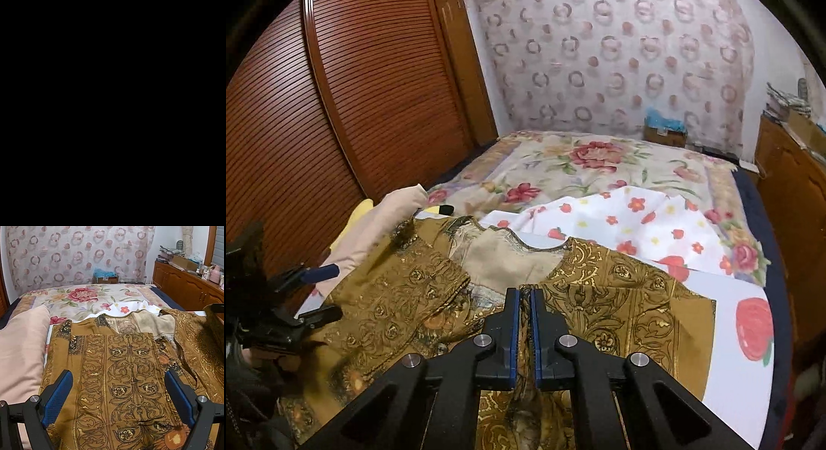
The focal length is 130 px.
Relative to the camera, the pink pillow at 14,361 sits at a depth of 15.7 centimeters.
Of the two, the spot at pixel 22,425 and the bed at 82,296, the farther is the bed at 82,296.
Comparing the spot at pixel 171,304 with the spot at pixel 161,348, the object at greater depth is the spot at pixel 171,304.
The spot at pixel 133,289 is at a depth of 123.4 centimeters.
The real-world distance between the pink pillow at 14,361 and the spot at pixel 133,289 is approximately 124.2 centimeters.
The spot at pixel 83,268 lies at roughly 171.6 centimeters from the camera.
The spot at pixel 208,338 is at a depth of 26.8 centimeters.
